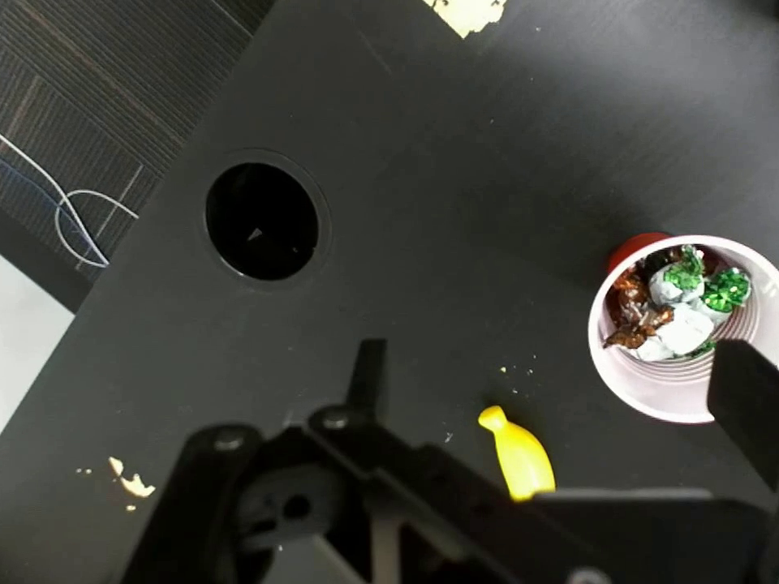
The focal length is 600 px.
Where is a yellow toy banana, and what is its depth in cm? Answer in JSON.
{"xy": [518, 459], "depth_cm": 36.6}
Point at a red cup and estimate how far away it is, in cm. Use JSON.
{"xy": [671, 395], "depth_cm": 26.5}
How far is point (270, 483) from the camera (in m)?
0.109
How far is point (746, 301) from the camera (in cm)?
26.9
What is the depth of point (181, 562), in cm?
8.0
